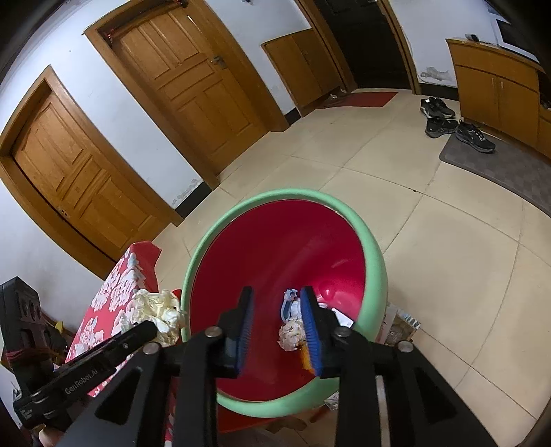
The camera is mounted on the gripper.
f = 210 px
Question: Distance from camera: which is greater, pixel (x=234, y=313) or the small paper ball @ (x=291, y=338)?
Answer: small paper ball @ (x=291, y=338)

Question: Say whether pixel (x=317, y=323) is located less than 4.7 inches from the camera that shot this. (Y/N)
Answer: Y

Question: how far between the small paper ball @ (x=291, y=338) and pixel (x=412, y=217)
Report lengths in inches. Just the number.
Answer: 27.0

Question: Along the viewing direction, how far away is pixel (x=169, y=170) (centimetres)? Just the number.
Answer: 148.5

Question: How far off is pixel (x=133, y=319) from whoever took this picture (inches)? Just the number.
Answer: 9.1

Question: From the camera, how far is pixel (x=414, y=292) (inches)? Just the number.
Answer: 21.9

